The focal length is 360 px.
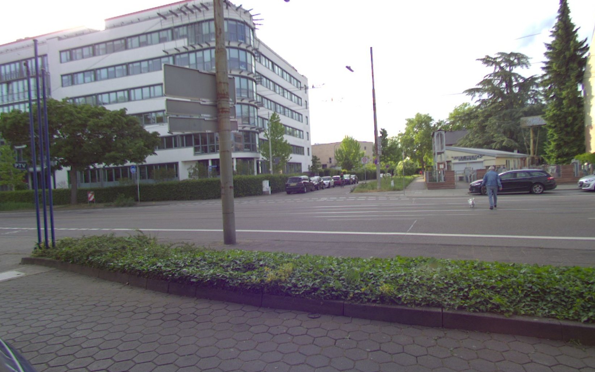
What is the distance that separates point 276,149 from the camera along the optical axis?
41640 millimetres

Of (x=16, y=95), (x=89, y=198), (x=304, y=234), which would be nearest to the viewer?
(x=304, y=234)

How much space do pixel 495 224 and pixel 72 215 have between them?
26705 millimetres

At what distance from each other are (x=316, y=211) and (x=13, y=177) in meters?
43.1

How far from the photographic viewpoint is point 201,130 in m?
9.12

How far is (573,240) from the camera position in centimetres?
820

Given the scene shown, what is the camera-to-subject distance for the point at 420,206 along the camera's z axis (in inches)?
677

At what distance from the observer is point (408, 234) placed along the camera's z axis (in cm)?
1006

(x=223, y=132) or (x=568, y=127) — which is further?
(x=568, y=127)

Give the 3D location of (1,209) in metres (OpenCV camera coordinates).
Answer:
(-28.08, 2.11, 34.66)

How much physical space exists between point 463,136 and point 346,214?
69059mm

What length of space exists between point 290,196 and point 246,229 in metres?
19.5

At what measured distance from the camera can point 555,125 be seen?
3950 centimetres

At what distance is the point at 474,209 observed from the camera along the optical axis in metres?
14.6

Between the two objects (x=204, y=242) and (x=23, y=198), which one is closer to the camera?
(x=204, y=242)

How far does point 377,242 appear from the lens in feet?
30.8

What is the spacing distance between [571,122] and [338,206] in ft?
110

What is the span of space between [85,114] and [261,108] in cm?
2025

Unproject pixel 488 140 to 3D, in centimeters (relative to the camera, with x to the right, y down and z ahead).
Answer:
(3651, -849, 6867)

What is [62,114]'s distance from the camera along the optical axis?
3023 cm

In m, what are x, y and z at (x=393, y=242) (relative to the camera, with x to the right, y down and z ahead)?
(2.41, 1.38, 9.08)

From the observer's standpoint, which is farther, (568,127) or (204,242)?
(568,127)

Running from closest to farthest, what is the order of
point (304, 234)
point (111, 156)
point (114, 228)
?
point (304, 234), point (114, 228), point (111, 156)
